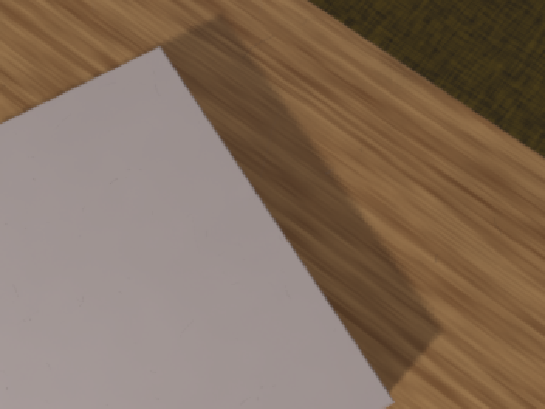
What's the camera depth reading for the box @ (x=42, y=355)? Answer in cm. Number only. 28.3
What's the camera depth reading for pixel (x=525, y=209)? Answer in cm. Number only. 39.0
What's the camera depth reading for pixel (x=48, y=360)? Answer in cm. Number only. 28.3
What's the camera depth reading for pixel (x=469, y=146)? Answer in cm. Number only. 40.1
